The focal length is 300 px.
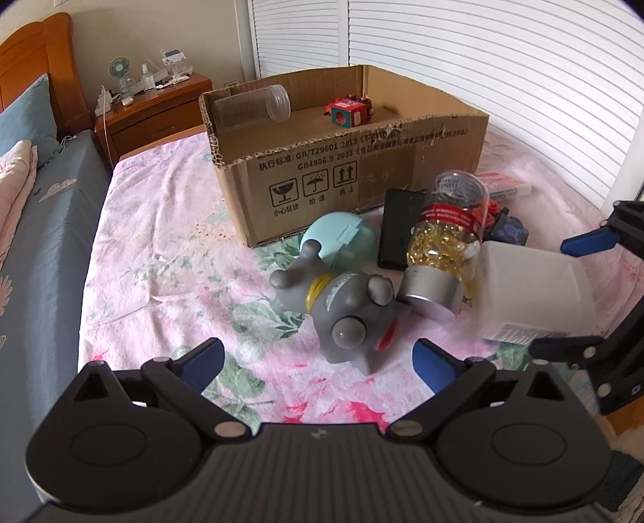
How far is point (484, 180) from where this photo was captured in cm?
24.9

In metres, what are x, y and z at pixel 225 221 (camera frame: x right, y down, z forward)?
(-0.082, -0.044, 0.258)

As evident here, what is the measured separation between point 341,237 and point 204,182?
0.187 metres

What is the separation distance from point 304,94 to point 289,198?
266 mm

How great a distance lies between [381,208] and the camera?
0.256m

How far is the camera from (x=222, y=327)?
18.9 cm

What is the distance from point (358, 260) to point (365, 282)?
0.153 feet

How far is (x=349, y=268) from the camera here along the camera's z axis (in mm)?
199

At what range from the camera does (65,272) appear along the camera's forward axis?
0.375m

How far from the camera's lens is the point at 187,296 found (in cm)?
20.6

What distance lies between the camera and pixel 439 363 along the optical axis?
4.31 inches

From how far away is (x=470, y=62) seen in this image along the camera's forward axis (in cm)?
43.5

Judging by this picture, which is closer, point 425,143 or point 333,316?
point 333,316

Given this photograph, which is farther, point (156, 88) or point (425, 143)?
point (156, 88)

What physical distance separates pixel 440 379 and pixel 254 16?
1.575 metres

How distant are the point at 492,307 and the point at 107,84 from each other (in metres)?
1.524

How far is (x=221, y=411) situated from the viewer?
6.7 centimetres

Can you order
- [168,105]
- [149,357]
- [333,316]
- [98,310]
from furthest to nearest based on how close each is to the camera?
[168,105] > [98,310] > [149,357] > [333,316]

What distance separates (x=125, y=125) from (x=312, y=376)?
3.664 ft

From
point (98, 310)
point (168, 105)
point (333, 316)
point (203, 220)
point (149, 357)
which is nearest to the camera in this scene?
point (333, 316)

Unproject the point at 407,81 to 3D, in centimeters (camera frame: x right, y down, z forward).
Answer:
(11.4, -24.0, 31.4)

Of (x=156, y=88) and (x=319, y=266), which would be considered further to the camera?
(x=156, y=88)

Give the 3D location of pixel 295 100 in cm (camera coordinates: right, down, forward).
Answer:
(-3.2, -24.5, 38.3)
